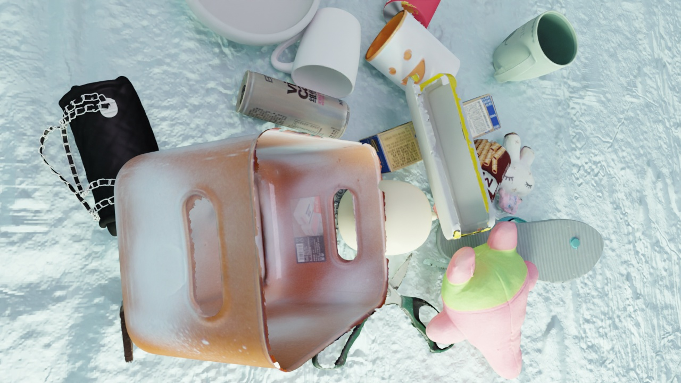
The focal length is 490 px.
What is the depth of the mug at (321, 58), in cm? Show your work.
Opposite edges: (330, 7), (330, 96)
Actual span ≈ 11.5 cm
Apparent span = 96 − 7 = 89 px
Depth = focal length × actual span / apparent span = 490 × 11.5 / 89 = 63.3 cm
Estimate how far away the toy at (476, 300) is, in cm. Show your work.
Opposite edges: (515, 224), (474, 346)
Actual span ≈ 17.6 cm
Apparent span = √((515 − 474)² + (346 − 224)²) = 129 px
Depth = focal length × actual span / apparent span = 490 × 17.6 / 129 = 66.9 cm
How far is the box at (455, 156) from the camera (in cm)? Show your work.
Opposite edges: (428, 79), (471, 234)
Actual span ≈ 20.1 cm
Apparent span = √((471 − 428)² + (234 − 79)²) = 161 px
Depth = focal length × actual span / apparent span = 490 × 20.1 / 161 = 61.2 cm
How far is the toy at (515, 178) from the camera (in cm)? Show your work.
Opposite edges: (517, 133), (506, 213)
Actual span ≈ 12.4 cm
Apparent span = √((517 − 506)² + (213 − 133)²) = 81 px
Depth = focal length × actual span / apparent span = 490 × 12.4 / 81 = 75.0 cm
